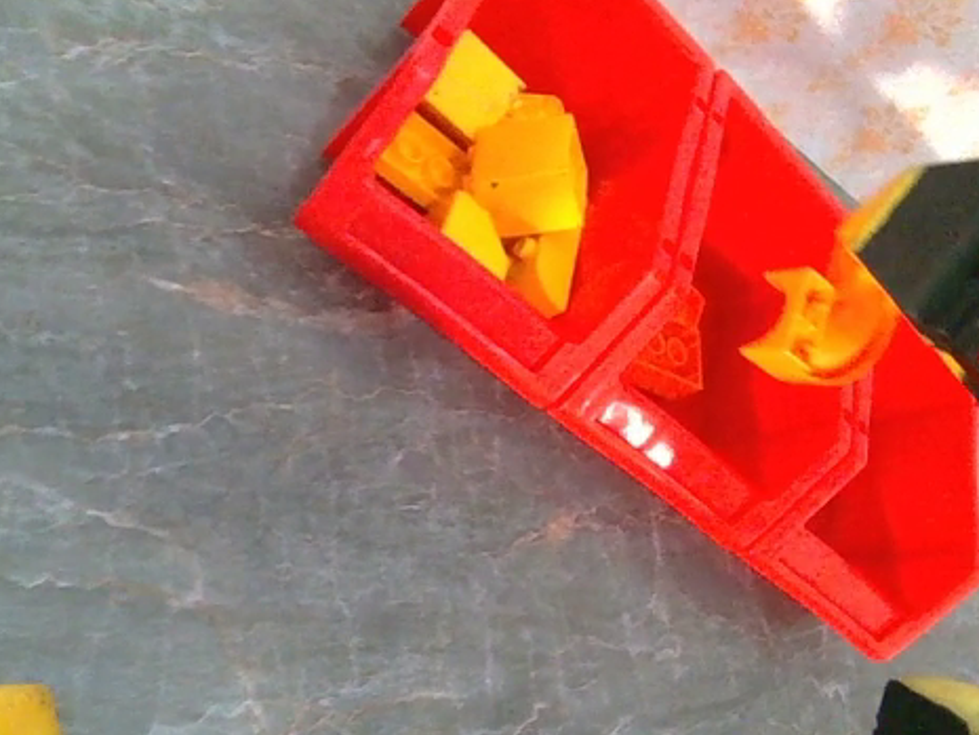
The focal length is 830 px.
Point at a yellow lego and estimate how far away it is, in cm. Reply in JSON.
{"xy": [474, 89], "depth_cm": 33.1}
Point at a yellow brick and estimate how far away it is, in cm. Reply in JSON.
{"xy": [531, 177], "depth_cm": 31.8}
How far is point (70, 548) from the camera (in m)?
0.234
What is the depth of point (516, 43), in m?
0.380
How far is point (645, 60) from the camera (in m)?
0.372
